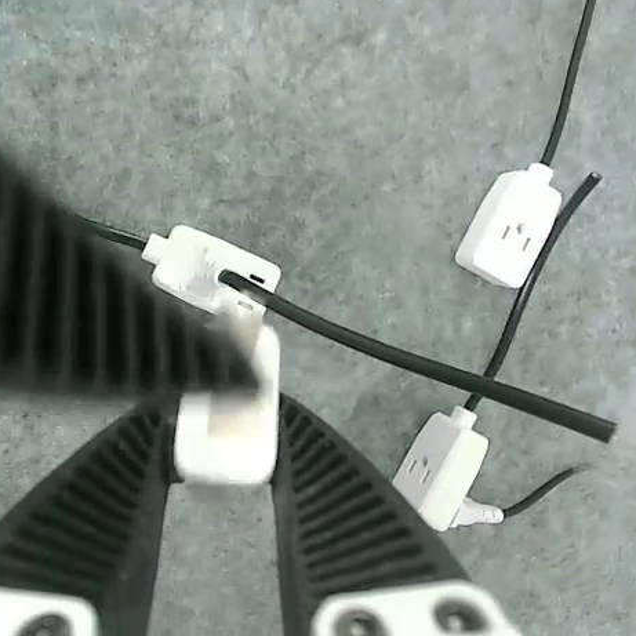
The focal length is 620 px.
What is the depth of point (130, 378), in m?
0.063
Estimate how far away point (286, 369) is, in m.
0.289
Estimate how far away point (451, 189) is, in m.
0.300
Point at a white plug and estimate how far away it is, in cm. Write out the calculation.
Position in the image: (516, 215)
Endpoints: (484, 278), (543, 164)
Apparent size = sqrt((543 - 484)**2 + (278 - 164)**2) = 128 px
Real size ~ 5.9 cm
Distance from the camera = focal length * real size / apparent size = 620 * 5.9 / 128 = 28.6 cm
